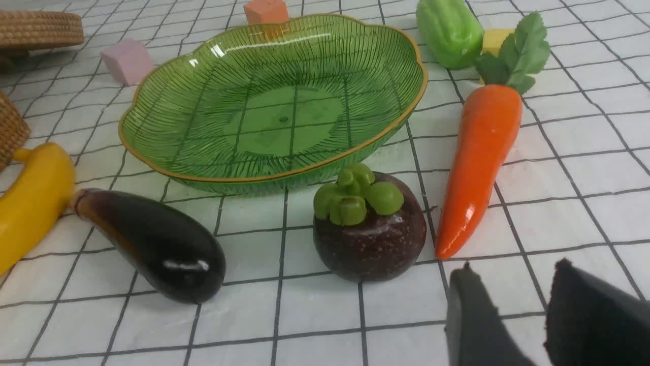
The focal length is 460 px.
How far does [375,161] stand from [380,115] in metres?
0.060

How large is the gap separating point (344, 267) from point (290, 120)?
19.5 cm

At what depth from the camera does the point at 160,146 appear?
0.382 m

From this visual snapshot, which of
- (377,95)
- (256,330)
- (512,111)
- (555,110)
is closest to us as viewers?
(256,330)

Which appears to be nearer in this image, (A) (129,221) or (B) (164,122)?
(A) (129,221)

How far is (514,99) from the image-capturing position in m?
0.317

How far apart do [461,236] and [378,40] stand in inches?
9.19

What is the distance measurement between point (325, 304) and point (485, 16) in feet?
1.266

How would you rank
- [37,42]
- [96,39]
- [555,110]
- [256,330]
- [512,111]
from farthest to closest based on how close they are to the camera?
[96,39]
[37,42]
[555,110]
[512,111]
[256,330]

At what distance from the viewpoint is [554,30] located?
458 millimetres

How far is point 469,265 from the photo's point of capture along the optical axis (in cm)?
26.6

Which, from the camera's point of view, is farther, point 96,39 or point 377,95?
point 96,39

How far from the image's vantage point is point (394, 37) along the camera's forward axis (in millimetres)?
413

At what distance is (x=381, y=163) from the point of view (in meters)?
0.343

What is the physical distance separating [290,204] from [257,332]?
0.099 meters

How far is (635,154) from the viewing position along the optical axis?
0.313m

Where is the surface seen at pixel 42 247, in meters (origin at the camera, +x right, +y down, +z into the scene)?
(-0.207, 0.040, 0.328)

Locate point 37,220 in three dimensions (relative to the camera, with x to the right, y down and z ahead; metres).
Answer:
(-0.209, 0.020, 0.325)

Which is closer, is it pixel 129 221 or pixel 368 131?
pixel 129 221

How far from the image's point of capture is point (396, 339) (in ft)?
0.785

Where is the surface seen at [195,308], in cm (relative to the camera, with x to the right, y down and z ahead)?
(-8.2, 6.9, 27.2)

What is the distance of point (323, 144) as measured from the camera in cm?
37.2

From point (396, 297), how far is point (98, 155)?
29.6cm
